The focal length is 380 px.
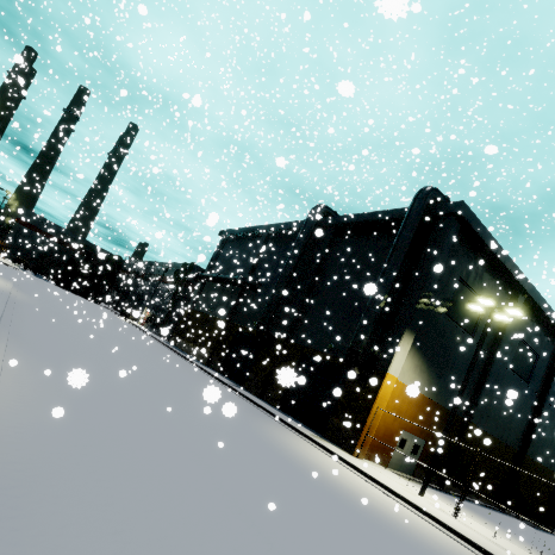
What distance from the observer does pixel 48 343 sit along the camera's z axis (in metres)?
13.6

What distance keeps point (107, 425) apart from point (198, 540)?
3.90 meters

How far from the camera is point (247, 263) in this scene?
135 ft

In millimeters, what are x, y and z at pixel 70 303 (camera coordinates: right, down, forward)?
(-22148, 2913, 39352)

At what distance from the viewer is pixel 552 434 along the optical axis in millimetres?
35279

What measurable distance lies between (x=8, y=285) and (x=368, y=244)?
991 inches

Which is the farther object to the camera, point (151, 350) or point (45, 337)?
point (151, 350)

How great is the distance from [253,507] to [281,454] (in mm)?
6591

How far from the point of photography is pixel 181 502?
235 inches

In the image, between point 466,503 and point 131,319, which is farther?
point 131,319

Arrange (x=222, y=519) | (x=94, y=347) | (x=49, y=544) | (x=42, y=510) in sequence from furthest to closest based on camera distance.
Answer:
1. (x=94, y=347)
2. (x=222, y=519)
3. (x=42, y=510)
4. (x=49, y=544)

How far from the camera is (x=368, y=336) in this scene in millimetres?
22052

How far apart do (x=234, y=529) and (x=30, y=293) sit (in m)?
30.2

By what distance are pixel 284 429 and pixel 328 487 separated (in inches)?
339

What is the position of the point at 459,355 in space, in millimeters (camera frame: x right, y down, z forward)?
(12065, 5387, 25858)

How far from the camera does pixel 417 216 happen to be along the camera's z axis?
23.8 meters

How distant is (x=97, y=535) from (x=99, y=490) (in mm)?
1141

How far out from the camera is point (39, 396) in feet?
25.5

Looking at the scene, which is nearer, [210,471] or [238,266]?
[210,471]

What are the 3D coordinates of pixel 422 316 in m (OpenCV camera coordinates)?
(8.32, 2.40, 22.53)

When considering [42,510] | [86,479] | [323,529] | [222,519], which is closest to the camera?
[42,510]

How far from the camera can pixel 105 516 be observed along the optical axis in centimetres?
454

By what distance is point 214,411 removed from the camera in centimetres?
1574
